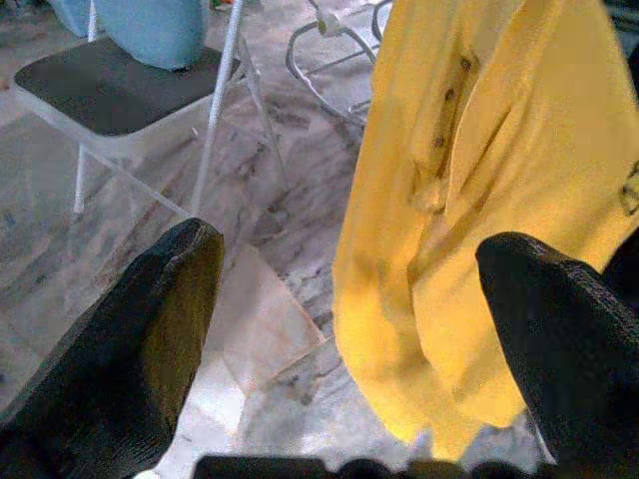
Input: Checking: how far is the point at <310, 323> from my camera right now? (in cm)
Output: 91.0cm, roughly.
Input: From where this photo was taken, how far away is the point at <604, 441>? (in cm)
Output: The depth is 6.2cm.
Input: How far back from the lens is the point at <156, 206>? (in cm)
Output: The camera is 111.0cm from the point at <156, 206>.
Input: Compared with the point at <266, 188>, is the point at <252, 276> closer to the camera?
Output: yes
Input: Work out how far the point at <335, 168> is from the camera's viewpoint. (in cm)
Output: Depth: 123.1cm.
Input: How far does the camera sit from the point at <543, 255>? (in cm)
Output: It's roughly 8.1cm from the lens.
Input: Can you measure the point at <335, 168> to the point at <156, 206>? (in cm)
Output: My estimate is 52.3cm.
Input: how far the point at <310, 323> from the point at <543, 255>
(in cm)
Output: It comes to 85.5cm.
